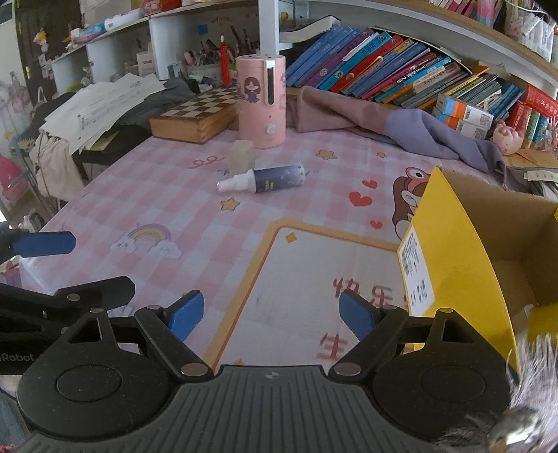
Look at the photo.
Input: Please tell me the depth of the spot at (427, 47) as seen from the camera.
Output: 413 mm or so.
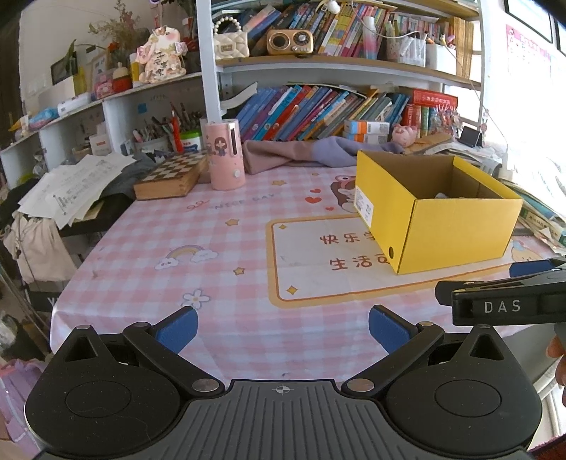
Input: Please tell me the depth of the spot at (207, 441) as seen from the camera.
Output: 41 mm or so.
